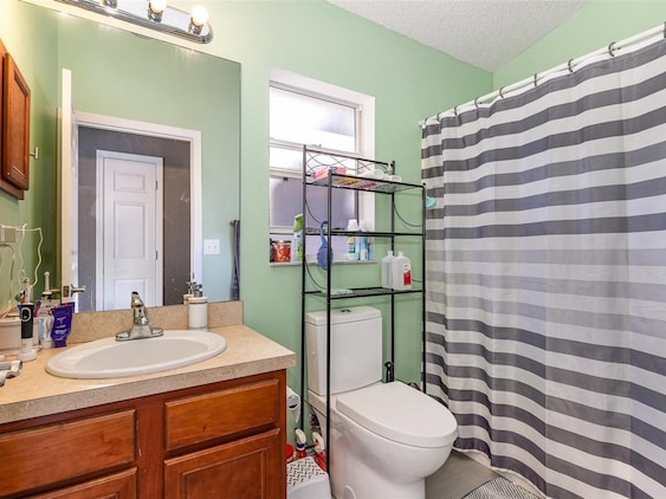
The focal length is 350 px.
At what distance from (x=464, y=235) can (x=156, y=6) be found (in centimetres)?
174

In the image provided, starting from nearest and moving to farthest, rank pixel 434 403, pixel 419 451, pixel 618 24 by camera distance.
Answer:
pixel 419 451 < pixel 434 403 < pixel 618 24

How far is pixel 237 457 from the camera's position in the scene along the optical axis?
1.05m

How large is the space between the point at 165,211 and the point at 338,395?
1.16m

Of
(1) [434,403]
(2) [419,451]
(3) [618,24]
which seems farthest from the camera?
(3) [618,24]

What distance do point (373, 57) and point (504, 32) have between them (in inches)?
33.0

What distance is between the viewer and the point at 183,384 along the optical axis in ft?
3.16

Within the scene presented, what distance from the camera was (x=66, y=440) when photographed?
0.83 m

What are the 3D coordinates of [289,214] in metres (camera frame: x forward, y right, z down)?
(1.88, -0.24, -0.19)

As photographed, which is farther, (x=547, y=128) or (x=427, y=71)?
(x=427, y=71)

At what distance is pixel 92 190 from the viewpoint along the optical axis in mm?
1319

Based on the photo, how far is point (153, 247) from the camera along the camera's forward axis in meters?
1.43

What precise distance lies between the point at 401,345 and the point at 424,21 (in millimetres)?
1903

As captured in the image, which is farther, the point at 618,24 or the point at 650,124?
the point at 618,24

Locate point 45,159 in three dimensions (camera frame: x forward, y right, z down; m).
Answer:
(1.23, -1.03, -0.32)

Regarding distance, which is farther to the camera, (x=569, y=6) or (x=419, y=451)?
(x=569, y=6)

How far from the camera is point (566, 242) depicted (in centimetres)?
152

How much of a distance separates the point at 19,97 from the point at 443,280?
202cm

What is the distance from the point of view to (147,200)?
4.67 ft

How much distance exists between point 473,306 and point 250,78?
1.62 m

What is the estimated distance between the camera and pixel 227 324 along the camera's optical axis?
155 cm

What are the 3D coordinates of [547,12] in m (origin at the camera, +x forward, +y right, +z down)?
(1.99, 1.22, -1.35)

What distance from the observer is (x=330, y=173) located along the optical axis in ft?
5.22
